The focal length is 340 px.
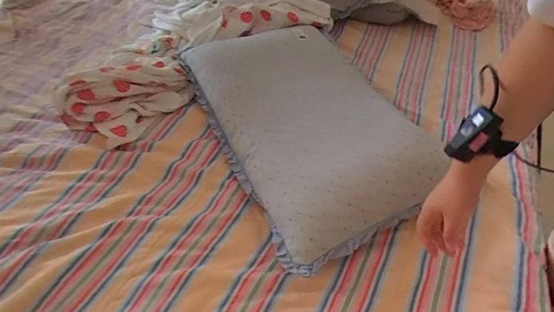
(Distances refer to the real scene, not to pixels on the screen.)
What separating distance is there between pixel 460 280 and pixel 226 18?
3.226 feet

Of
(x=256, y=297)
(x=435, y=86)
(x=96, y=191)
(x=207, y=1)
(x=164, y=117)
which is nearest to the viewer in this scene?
(x=256, y=297)

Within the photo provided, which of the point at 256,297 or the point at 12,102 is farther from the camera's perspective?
the point at 12,102

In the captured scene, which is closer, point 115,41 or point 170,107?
point 170,107

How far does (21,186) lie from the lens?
73.2 cm

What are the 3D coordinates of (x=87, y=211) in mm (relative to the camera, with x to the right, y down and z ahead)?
(-385, 113, 702)

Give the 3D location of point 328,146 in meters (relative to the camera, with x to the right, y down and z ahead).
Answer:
(0.109, -0.021, 0.728)

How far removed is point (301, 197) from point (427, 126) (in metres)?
0.455

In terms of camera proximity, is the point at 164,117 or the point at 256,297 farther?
the point at 164,117

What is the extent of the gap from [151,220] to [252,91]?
0.388 m

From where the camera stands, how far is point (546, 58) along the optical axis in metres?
0.408

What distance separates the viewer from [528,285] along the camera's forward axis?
586 millimetres

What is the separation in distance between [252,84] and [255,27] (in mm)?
317

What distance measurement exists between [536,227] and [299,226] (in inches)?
18.86

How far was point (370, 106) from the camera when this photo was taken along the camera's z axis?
86.6cm

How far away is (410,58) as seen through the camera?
114.5 centimetres

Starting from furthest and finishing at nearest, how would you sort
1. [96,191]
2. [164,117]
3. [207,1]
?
[207,1]
[164,117]
[96,191]

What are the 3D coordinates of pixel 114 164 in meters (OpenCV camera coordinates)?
(-0.367, 0.020, 0.777)

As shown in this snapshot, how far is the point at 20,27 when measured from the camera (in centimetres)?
109.8

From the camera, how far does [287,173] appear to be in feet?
2.270

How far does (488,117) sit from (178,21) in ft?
3.297

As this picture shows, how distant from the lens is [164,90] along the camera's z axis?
901mm

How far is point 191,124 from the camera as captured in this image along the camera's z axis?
0.903 m
